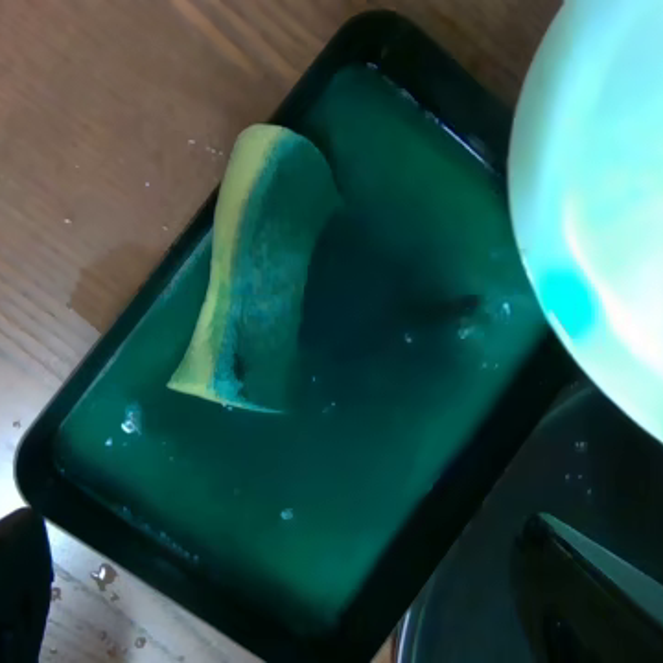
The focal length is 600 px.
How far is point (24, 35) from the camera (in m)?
0.280
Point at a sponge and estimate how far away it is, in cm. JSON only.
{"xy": [249, 267], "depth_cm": 24.5}
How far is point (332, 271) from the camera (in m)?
0.306
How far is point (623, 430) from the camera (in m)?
0.334
